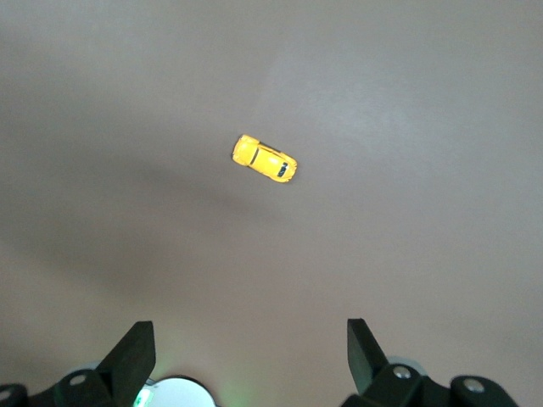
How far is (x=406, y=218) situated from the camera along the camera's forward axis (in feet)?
1.84

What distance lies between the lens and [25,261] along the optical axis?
24.56 inches

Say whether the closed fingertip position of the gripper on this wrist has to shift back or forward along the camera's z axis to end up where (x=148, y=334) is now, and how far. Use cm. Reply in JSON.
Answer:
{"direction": "back", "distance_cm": 1.9}

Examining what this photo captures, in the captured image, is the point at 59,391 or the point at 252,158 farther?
the point at 252,158

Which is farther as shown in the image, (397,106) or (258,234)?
(258,234)

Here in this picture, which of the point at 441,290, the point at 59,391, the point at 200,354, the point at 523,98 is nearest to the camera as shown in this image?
the point at 59,391

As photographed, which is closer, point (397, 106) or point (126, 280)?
point (397, 106)

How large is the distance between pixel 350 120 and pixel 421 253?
0.26 meters

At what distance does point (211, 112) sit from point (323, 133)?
188mm

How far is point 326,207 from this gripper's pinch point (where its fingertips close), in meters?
0.42

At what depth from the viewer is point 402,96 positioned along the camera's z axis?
1.703 ft

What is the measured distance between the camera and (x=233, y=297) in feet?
2.02

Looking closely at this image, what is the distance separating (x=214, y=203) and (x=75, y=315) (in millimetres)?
369

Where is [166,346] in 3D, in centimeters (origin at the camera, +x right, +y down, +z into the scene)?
(-21.2, 28.1, 64.7)

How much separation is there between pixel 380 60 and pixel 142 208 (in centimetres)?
46.9

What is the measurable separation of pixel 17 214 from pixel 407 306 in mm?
740

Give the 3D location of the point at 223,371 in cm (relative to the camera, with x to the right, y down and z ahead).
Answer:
(-10.0, 33.4, 65.3)

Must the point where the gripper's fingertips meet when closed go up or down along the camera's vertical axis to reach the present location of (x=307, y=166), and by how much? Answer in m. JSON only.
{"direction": "up", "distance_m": 0.124}

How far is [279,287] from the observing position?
1.986 ft

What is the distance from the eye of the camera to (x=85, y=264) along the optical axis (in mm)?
618

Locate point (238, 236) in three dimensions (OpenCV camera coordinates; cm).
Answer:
(-6.2, 5.6, 58.8)

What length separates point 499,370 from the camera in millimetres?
615

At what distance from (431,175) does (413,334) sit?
0.30 meters

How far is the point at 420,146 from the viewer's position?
21.04 inches

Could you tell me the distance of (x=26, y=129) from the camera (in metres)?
0.57

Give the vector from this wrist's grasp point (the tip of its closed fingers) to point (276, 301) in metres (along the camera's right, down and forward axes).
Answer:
(0.016, 0.120, 0.448)

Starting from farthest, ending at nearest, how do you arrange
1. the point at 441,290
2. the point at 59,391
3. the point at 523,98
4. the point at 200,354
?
the point at 200,354 → the point at 441,290 → the point at 523,98 → the point at 59,391
